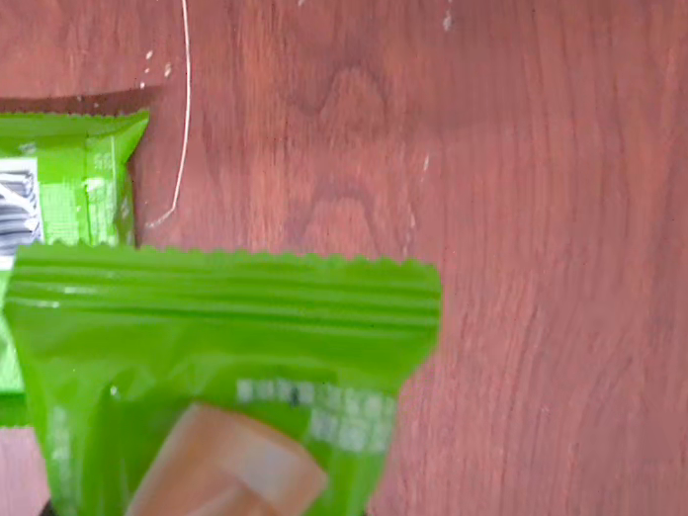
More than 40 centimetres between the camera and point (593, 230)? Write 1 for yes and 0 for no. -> 0
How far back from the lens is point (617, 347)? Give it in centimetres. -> By my estimate, point (617, 347) is 21.7 centimetres from the camera.
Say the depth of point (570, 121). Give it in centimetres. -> Point (570, 121) sits 19.0 centimetres from the camera.
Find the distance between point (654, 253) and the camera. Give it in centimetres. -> The depth at point (654, 253) is 21.0 centimetres.
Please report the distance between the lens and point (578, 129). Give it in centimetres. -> Point (578, 129) appears at a camera distance of 19.2 centimetres.
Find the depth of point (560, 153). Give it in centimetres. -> The z-distance from the camera to point (560, 153) is 19.2 centimetres.
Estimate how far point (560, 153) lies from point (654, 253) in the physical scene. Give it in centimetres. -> The segment joining point (654, 253) and point (560, 153) has a length of 4.1 centimetres.
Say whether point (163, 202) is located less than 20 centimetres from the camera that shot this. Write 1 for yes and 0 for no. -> 1
